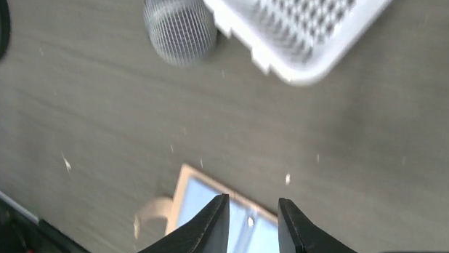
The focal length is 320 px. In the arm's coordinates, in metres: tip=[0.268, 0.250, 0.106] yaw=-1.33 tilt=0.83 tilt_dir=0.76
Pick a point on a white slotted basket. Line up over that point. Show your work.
White slotted basket: at (298, 29)
Going straight down, the gripper lands at: (312, 171)
Gap right in the image ≈ -0.009 m
Gap up in the image ≈ 0.096 m
Image right, in the arm's axes = (cos(yaw), sin(yaw)) = (cos(-1.33), sin(-1.33)) = (0.238, -0.971)
Image up, in the arm's axes = (-sin(yaw), cos(yaw)) = (0.971, 0.238)
Move = gap right × image right + gap up × image up = -0.009 × (0.238, -0.971) + 0.096 × (0.971, 0.238) = (0.091, 0.032) m
Goal = tip + move = (0.268, 0.250) + (0.091, 0.032) = (0.359, 0.282) m
Distance to move = √(0.091² + 0.032²) = 0.096 m
Already lined up (within 0.02 m)? 0.096 ≥ 0.02, so no
